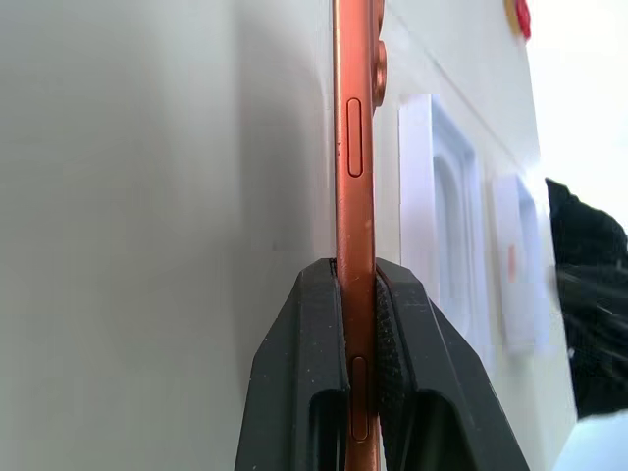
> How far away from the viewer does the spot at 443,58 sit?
About 293 millimetres
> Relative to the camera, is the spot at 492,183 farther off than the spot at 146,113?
Yes
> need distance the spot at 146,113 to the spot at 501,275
About 340 millimetres
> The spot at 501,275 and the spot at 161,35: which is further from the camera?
The spot at 501,275
